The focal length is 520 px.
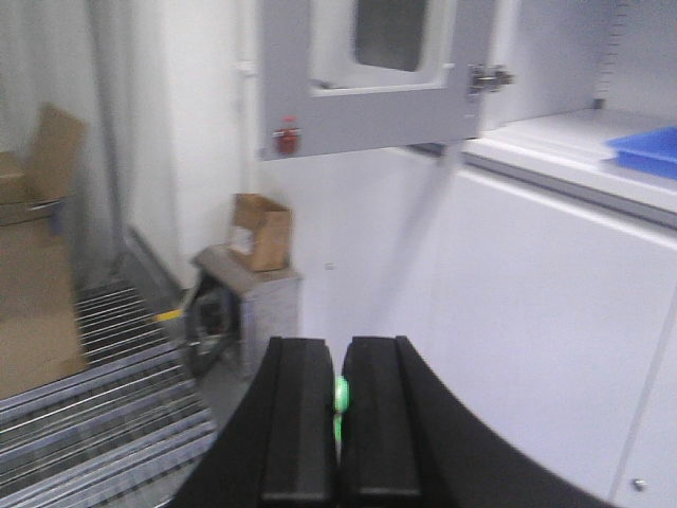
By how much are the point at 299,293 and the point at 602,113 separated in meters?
0.975

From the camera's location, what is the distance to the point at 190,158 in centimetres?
182.5

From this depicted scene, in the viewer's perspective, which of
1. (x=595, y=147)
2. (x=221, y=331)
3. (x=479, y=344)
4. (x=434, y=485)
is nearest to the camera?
(x=434, y=485)

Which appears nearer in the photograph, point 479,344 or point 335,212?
point 479,344

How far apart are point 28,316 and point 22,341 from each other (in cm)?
6.3

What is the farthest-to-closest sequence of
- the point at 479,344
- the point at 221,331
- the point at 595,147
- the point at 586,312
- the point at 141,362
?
1. the point at 221,331
2. the point at 141,362
3. the point at 479,344
4. the point at 595,147
5. the point at 586,312

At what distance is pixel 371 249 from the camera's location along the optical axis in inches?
50.69

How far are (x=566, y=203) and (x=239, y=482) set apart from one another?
83.9 centimetres

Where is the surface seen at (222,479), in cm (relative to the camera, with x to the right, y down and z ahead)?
(-1.6, 3.3, 7.1)

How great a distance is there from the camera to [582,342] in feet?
2.756

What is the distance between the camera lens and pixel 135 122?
1813 millimetres

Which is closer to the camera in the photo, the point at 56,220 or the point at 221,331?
the point at 56,220

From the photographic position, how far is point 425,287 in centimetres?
114.2

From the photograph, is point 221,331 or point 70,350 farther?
point 221,331

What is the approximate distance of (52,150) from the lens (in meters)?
1.340

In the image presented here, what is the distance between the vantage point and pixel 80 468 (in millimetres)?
1215

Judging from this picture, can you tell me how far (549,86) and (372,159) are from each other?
15.65 inches

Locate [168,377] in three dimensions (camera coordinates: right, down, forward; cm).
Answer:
(-47.1, 39.4, 146.8)

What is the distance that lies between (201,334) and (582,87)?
49.58 inches

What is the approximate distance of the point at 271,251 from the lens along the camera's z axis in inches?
62.84

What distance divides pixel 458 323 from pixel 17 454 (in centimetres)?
105.4

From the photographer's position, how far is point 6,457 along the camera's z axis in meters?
1.210

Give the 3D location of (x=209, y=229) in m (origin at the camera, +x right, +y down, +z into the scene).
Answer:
(-0.478, -0.027, 1.964)
